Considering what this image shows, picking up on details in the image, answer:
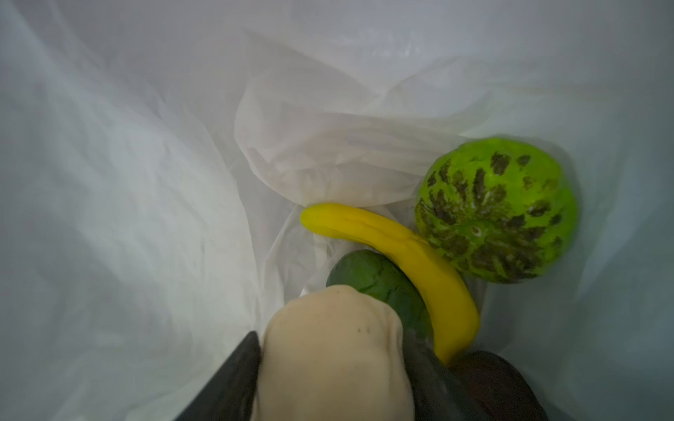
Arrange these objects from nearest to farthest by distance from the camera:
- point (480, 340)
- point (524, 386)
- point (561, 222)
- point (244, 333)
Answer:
point (561, 222) < point (524, 386) < point (480, 340) < point (244, 333)

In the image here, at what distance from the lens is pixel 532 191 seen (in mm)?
105

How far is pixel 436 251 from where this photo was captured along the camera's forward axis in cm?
14.3

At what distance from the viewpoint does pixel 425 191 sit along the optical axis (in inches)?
5.53

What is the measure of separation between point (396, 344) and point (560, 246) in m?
0.093

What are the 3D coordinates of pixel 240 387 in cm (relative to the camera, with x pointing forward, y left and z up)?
(7.3, 2.8, -5.2)

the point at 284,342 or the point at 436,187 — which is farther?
the point at 436,187

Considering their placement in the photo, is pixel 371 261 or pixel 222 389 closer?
pixel 222 389

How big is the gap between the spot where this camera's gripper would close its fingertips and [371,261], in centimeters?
6.6

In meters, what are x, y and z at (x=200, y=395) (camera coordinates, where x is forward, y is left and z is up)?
(0.063, 0.035, -0.047)

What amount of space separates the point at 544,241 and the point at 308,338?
11.3 cm

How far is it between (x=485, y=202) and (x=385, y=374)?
87mm

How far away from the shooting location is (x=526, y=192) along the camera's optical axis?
4.15 inches

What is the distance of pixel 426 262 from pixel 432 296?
19mm

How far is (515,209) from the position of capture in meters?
0.107

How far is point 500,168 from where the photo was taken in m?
0.112

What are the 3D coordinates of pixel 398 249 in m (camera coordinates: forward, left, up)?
(0.149, -0.042, -0.024)

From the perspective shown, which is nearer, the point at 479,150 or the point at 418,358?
the point at 418,358

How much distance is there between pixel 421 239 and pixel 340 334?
9.4cm

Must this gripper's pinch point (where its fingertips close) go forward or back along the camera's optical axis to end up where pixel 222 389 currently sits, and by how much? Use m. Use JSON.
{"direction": "back", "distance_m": 0.029}

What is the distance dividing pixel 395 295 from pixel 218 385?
0.102m

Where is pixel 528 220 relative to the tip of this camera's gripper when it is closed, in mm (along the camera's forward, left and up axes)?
(12, -90, 46)

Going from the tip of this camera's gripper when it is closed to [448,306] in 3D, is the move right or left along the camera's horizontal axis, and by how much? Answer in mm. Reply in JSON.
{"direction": "right", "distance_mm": 71}

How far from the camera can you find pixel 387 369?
0.071 meters

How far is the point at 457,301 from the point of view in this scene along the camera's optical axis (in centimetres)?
14.2

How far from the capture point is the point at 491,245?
119mm

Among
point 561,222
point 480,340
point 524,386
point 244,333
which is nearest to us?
point 561,222
